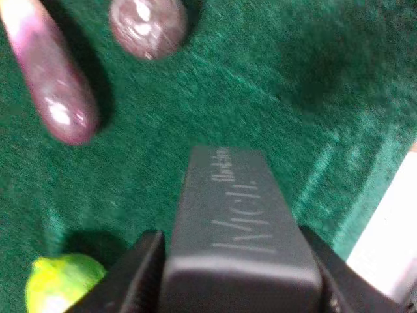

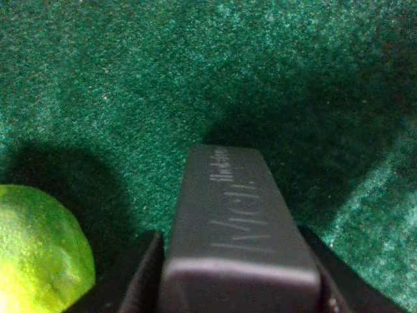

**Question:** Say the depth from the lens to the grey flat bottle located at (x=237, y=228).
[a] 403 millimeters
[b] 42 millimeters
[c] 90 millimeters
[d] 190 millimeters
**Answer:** c

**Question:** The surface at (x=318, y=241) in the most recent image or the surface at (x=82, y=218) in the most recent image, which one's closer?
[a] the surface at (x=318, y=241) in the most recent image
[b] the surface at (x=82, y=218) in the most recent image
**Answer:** a

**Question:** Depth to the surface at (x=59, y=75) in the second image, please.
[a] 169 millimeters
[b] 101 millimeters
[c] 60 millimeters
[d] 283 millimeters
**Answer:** a

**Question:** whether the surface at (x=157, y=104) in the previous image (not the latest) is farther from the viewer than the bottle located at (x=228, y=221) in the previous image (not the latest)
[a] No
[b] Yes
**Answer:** b

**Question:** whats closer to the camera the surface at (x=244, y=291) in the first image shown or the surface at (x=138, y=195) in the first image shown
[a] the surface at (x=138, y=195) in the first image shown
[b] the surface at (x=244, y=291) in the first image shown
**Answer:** b

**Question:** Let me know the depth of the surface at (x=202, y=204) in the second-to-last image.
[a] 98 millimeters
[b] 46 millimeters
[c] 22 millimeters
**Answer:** a

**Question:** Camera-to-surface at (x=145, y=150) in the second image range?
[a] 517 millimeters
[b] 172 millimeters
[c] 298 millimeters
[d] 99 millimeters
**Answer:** b

